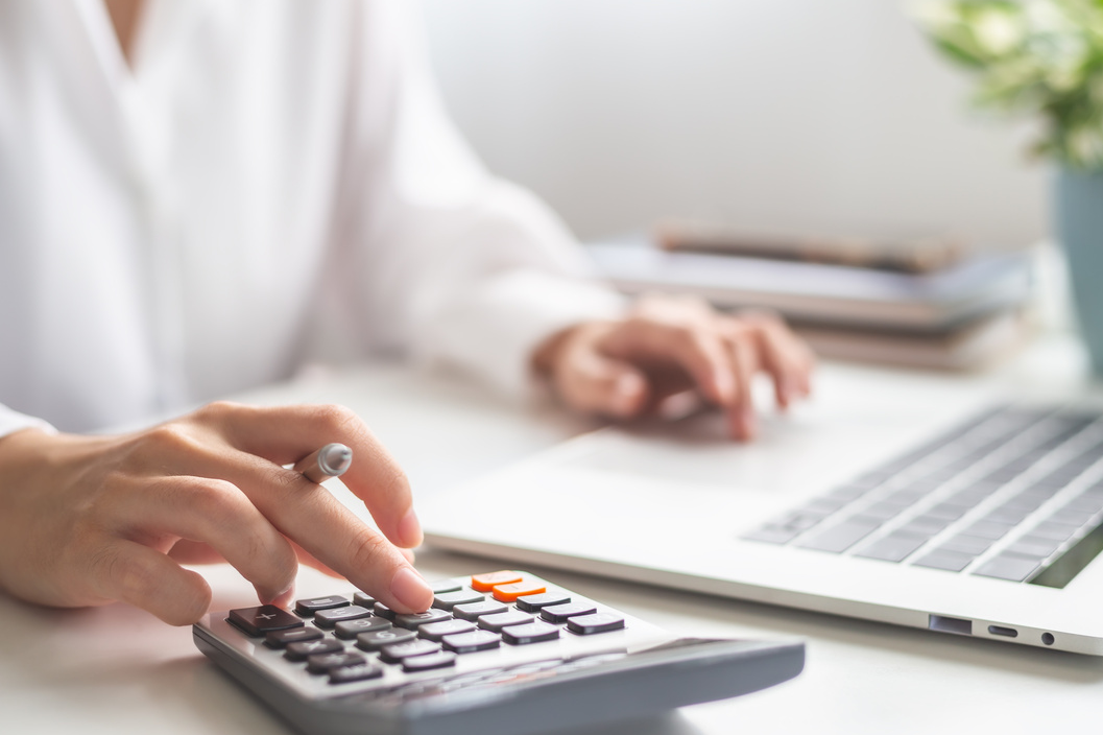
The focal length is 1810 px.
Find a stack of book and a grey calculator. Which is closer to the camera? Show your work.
Stack of book: at (844, 293), depth ≈ 98.5 cm
Grey calculator: at (474, 665), depth ≈ 52.6 cm
Compare the depths: 52.6 < 98.5
Answer: grey calculator
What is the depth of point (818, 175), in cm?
134.0
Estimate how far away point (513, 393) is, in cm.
90.8
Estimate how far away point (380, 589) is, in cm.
56.2
